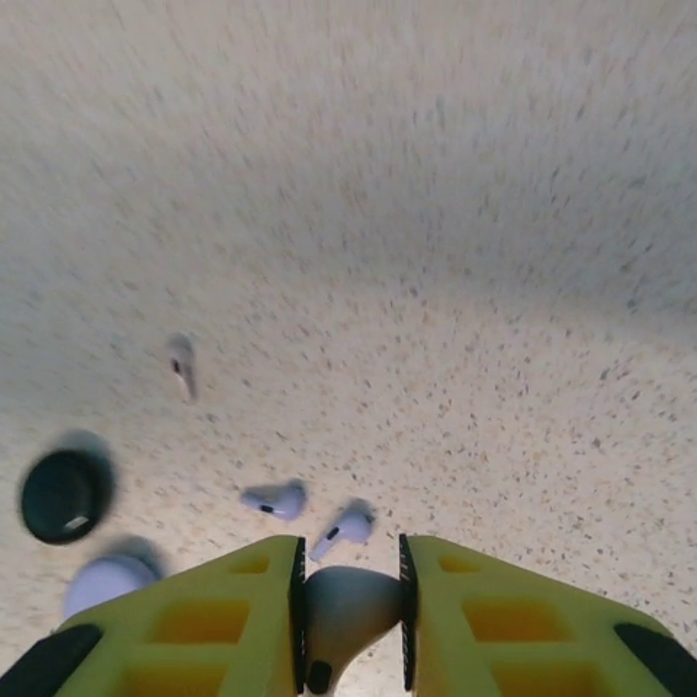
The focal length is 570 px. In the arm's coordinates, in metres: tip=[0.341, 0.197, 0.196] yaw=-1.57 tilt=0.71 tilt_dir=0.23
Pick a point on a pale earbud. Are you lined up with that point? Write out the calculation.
Pale earbud: at (346, 607)
Where the gripper would land, going straight down: (353, 565)
Offset right in the picture ≈ -0.001 m
Offset up in the picture ≈ -0.006 m
Picture right, in the arm's axes = (cos(yaw), sin(yaw)) = (cos(-1.57), sin(-1.57)) = (0.001, -1.000)
Picture up, in the arm's axes = (-sin(yaw), cos(yaw)) = (1.000, 0.001)
Move = offset right × picture right + offset up × picture up = -0.001 × (0.001, -1.000) + (-0.006) × (1.000, 0.001) = (-0.006, 0.001) m
New position = tip + move = (0.341, 0.197) + (-0.006, 0.001) = (0.335, 0.198) m
Distance to move = √((-0.006)² + 0.001²) = 0.006 m
Lined up (within 0.02 m)? 0.006 < 0.02, so yes
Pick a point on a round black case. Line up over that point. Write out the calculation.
Round black case: at (64, 497)
Where the gripper would land, going straight down: (353, 565)
Offset right in the picture ≈ -0.180 m
Offset up in the picture ≈ 0.008 m
Picture right, in the arm's axes = (cos(yaw), sin(yaw)) = (cos(-1.57), sin(-1.57)) = (0.001, -1.000)
Picture up, in the arm's axes = (-sin(yaw), cos(yaw)) = (1.000, 0.001)
Move = offset right × picture right + offset up × picture up = -0.180 × (0.001, -1.000) + 0.008 × (1.000, 0.001) = (0.008, 0.180) m
New position = tip + move = (0.341, 0.197) + (0.008, 0.180) = (0.349, 0.377) m
Distance to move = √(0.008² + 0.180²) = 0.180 m
Lined up before moving (within 0.02 m)? 0.180 ≥ 0.02, so no
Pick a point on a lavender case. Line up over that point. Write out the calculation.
Lavender case: at (108, 578)
Where the gripper would land, going straight down: (353, 565)
Offset right in the picture ≈ -0.153 m
Offset up in the picture ≈ -0.031 m
Picture right, in the arm's axes = (cos(yaw), sin(yaw)) = (cos(-1.57), sin(-1.57)) = (0.001, -1.000)
Picture up, in the arm's axes = (-sin(yaw), cos(yaw)) = (1.000, 0.001)
Move = offset right × picture right + offset up × picture up = -0.153 × (0.001, -1.000) + (-0.031) × (1.000, 0.001) = (-0.031, 0.153) m
New position = tip + move = (0.341, 0.197) + (-0.031, 0.153) = (0.310, 0.350) m
Distance to move = √((-0.031)² + 0.153²) = 0.156 m
Lined up before moving (within 0.02 m)? 0.156 ≥ 0.02, so no
